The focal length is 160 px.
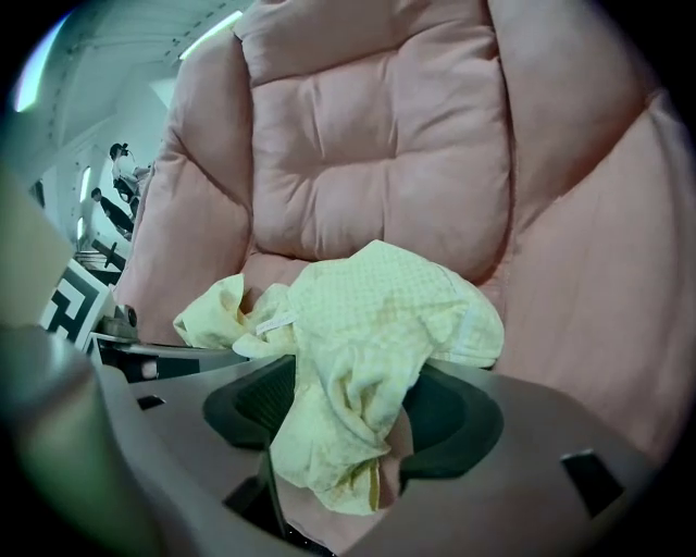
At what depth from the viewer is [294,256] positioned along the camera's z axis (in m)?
0.26

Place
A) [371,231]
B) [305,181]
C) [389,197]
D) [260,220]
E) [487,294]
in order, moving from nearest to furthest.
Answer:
[487,294]
[389,197]
[371,231]
[305,181]
[260,220]

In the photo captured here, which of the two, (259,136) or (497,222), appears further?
(259,136)

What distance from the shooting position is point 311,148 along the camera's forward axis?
0.19 metres

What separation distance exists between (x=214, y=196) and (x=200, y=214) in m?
0.04

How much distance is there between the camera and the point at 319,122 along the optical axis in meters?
0.16

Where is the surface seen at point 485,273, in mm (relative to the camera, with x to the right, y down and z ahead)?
(135, -2, 133)

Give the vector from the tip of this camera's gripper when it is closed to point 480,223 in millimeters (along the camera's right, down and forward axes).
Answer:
(121, -97, 9)

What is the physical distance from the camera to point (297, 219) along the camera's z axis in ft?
0.73

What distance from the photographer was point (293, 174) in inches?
8.10

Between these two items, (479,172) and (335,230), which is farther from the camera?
(335,230)

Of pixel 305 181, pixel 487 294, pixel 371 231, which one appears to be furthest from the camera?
pixel 305 181

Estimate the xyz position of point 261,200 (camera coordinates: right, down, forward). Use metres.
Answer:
(-0.133, -0.116, 0.227)

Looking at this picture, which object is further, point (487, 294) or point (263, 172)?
point (263, 172)

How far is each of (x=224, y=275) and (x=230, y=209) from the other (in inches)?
4.34

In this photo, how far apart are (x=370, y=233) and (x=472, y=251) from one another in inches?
4.33

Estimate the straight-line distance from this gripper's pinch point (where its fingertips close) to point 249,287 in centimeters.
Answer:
19.5

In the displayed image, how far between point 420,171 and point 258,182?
22.9 centimetres

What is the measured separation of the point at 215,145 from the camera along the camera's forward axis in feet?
0.57

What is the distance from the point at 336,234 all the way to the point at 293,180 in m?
0.10

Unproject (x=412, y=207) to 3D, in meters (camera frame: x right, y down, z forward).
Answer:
(0.065, -0.067, 0.149)

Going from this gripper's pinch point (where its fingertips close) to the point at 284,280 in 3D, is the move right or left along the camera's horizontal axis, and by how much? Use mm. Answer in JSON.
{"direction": "left", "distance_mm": 87}

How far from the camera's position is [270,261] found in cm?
25.8

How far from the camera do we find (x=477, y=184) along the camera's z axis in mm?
106

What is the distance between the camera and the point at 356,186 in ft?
0.61

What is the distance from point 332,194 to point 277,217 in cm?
8.9
